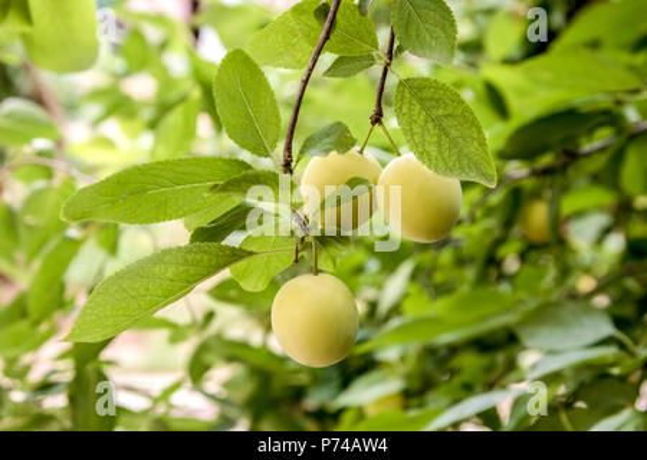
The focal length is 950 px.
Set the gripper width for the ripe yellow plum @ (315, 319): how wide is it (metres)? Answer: 0.030
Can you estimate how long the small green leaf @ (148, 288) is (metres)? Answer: 0.065
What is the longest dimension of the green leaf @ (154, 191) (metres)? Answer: 0.067
